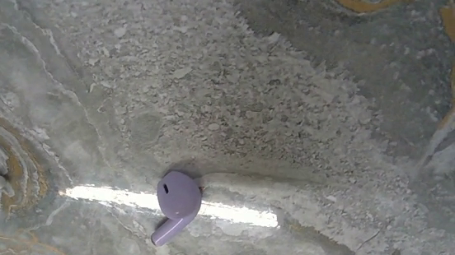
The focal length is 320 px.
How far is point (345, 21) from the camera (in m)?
0.091
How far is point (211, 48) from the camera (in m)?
0.099
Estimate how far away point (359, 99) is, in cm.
9.8
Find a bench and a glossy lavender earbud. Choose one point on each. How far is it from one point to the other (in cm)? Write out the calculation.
Bench: at (298, 81), depth ≈ 9.9 cm
Glossy lavender earbud: at (176, 205), depth ≈ 11.2 cm
Gap across the image ≈ 5.5 cm
Depth gap = 11.2 - 9.9 = 1.3 cm
Total distance = √(gap across the image² + depth gap²) = √(5.5² + 1.3²) = 5.7 cm
